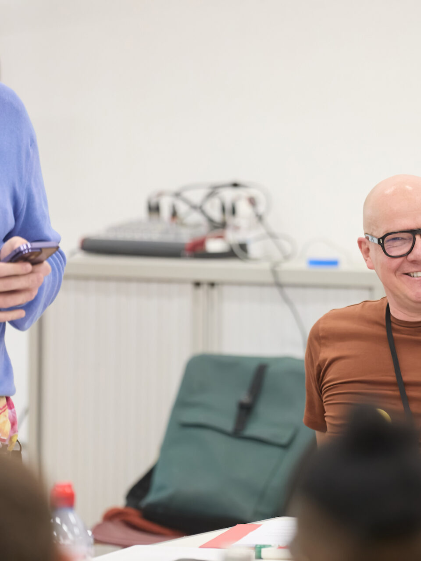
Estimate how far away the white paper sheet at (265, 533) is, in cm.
356.1
